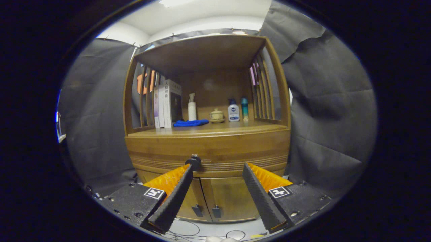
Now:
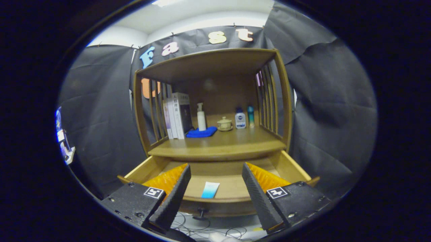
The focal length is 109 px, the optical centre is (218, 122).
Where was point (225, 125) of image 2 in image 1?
[216, 115]
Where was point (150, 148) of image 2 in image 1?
[131, 131]
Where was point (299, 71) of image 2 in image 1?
[294, 68]
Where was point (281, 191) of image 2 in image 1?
on the gripper
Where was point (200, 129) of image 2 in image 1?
[189, 119]
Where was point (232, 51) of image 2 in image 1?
[224, 37]
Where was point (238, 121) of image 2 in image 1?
[231, 113]
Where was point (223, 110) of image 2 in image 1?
[216, 103]
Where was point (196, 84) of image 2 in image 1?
[189, 76]
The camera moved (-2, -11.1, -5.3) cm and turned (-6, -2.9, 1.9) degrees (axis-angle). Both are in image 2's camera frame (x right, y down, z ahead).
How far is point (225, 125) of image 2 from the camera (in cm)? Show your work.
Same point in image 1: (216, 115)
Lens distortion: small
Corrected for the turn = (216, 115) rotated by (6, 2.9, -1.9) degrees = (221, 103)
Shift in y = 103 - 125 = -22 px
Pixels from centre = 103 - 122 = -19 px
Depth = (focal length * move down - pixels from centre * move ahead) / shift = (109 * (-11.1) - (-19) * (-5.3)) / (-22) = (-1209.9 - 100.7) / (-22) = -1310.6 / (-22) = 59.6 cm
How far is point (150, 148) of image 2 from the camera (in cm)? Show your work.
Same point in image 1: (131, 131)
Lens distortion: too large to triangulate
Depth: about 39.1 cm
